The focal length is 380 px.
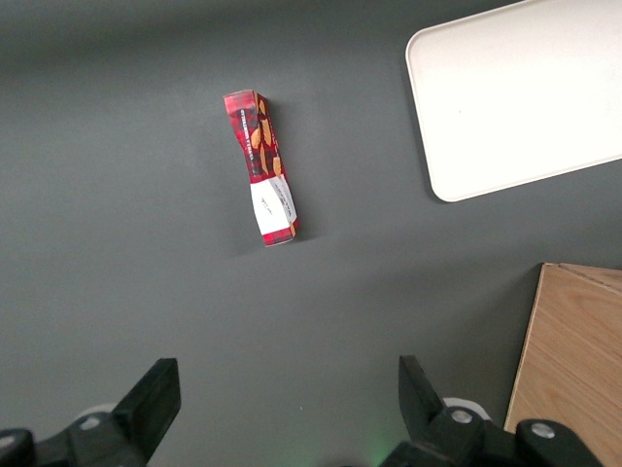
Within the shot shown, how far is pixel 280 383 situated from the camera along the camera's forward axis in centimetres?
69.1

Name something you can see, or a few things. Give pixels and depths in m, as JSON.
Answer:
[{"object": "box", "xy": [262, 164], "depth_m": 0.523}, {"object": "tray", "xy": [525, 96], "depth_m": 0.583}]

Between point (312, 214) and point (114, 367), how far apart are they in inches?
18.08

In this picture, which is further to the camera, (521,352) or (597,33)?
(521,352)

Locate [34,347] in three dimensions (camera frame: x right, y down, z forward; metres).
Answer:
(-0.505, 0.197, 0.678)

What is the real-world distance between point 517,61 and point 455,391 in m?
0.568

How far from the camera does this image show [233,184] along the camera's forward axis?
61.7 cm

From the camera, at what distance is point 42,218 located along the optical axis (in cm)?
62.8

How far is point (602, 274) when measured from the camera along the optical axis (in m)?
0.575

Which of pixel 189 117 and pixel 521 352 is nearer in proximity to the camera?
pixel 189 117

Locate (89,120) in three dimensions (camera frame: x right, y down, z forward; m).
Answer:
(-0.356, -0.188, 0.596)

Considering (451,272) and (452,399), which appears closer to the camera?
(451,272)

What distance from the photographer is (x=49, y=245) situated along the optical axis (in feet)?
2.094

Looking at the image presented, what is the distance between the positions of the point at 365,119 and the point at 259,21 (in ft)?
0.709

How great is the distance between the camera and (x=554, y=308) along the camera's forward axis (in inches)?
23.66

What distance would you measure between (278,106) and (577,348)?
22.68 inches

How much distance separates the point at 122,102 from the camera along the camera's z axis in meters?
0.590

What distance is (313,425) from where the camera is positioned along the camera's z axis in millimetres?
709
